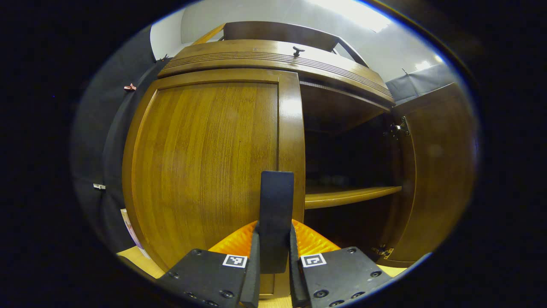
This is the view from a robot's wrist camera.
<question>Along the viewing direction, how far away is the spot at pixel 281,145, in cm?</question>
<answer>16.2 cm.</answer>
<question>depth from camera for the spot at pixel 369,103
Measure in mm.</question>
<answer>232 mm.</answer>
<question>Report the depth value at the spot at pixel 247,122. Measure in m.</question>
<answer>0.164 m.</answer>
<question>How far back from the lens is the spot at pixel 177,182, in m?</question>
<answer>0.139 m.</answer>
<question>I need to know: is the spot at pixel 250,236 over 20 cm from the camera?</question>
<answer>No.</answer>
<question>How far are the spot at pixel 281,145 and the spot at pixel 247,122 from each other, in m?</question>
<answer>0.053 m.</answer>
